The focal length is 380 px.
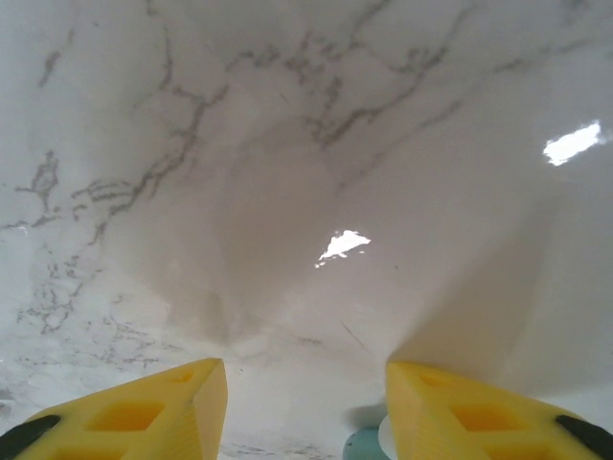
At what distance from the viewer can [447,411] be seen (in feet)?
0.213

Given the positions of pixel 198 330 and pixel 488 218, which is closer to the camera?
pixel 488 218

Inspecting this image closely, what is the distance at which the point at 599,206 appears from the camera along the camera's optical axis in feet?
0.190

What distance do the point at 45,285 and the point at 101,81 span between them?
6.8 cm

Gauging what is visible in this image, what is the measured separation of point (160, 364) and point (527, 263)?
0.339ft

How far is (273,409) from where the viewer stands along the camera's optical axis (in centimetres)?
11.4

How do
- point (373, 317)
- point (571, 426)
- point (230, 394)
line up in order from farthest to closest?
point (230, 394) > point (373, 317) > point (571, 426)

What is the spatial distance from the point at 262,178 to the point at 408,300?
39 mm

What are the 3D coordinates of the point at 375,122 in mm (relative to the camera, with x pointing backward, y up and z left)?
(-59, 17, -11)

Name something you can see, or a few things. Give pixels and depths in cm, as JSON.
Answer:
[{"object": "teal earbud", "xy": [367, 446], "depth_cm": 10.4}]

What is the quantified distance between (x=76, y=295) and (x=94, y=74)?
2.60 inches

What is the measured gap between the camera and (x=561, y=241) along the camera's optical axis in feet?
0.206

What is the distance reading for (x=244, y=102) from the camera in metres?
0.061

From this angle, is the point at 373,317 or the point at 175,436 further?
the point at 373,317

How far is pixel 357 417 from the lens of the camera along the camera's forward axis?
0.349 feet

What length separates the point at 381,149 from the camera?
0.200ft

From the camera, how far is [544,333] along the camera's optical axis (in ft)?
0.245

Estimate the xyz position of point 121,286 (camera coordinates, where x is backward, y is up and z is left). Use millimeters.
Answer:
(-96, -15, 48)
